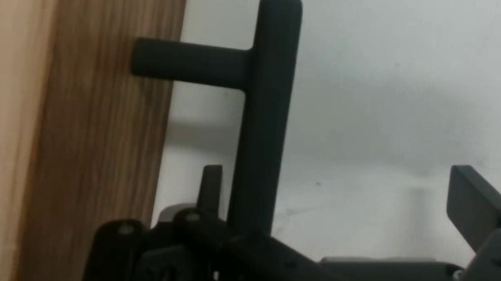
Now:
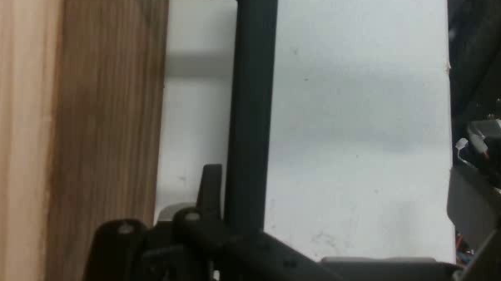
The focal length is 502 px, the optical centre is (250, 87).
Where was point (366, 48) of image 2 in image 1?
out of view
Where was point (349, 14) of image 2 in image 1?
out of view
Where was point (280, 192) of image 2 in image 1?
out of view
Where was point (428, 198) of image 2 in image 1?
out of view
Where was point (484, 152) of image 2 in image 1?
out of view
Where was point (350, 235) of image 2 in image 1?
out of view
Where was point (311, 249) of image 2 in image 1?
out of view
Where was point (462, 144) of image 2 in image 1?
out of view
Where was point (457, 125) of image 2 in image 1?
out of view
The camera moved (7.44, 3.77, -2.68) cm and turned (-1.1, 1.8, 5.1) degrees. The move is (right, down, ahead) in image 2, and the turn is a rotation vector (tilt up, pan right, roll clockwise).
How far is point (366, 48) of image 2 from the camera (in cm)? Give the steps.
Same point in image 1: out of view, so can't triangulate
Depth ≈ 25.1 cm
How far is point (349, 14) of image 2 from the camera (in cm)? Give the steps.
Same point in image 1: out of view, so can't triangulate
Depth ≈ 25.3 cm
